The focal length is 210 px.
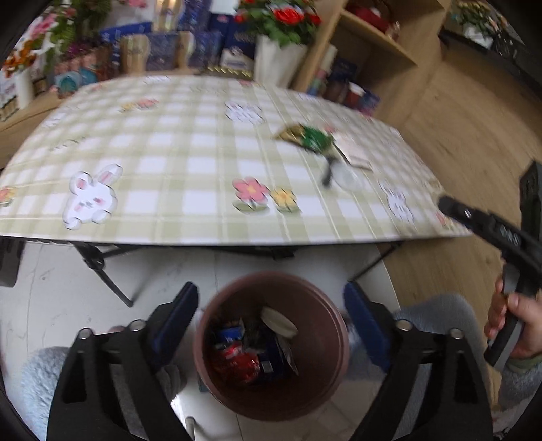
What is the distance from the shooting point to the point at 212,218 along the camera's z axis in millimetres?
204

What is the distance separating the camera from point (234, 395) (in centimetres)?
27.6

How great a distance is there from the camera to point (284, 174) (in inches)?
10.95

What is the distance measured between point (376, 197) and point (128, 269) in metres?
0.73

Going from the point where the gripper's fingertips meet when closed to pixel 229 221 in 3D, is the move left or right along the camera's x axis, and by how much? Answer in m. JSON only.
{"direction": "left", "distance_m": 0.041}

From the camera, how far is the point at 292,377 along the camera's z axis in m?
0.37

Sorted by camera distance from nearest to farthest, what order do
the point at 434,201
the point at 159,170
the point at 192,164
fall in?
the point at 159,170 → the point at 192,164 → the point at 434,201

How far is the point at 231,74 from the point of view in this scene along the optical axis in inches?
24.58

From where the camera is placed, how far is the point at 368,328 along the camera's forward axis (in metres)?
0.07

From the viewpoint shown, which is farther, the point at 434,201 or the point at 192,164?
the point at 434,201

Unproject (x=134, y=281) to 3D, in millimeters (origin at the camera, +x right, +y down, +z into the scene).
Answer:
(-442, 182, 562)

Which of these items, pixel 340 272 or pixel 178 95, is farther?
pixel 340 272

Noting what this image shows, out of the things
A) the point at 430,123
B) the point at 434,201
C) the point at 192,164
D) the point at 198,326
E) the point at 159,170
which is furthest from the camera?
the point at 430,123

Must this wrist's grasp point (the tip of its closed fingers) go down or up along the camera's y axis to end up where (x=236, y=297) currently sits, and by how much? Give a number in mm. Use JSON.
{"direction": "down", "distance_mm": 91}

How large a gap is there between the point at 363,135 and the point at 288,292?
17.89 inches

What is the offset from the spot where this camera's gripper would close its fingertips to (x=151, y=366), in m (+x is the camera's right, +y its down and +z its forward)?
(-0.041, 0.015, -0.079)

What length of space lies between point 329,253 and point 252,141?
26.33 inches

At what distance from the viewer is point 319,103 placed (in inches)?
21.96

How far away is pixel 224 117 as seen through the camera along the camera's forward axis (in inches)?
13.22

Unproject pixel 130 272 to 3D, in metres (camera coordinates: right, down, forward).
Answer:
(-0.466, 0.155, 0.574)

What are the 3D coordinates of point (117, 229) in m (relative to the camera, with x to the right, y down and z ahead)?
(-0.147, 0.003, 0.164)

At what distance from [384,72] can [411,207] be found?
0.78 m

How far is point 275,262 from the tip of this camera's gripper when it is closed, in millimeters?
642

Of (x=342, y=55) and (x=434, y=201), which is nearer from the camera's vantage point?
(x=434, y=201)

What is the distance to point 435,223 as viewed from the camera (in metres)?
0.36

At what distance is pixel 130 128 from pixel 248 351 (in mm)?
453

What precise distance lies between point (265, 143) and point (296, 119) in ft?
0.51
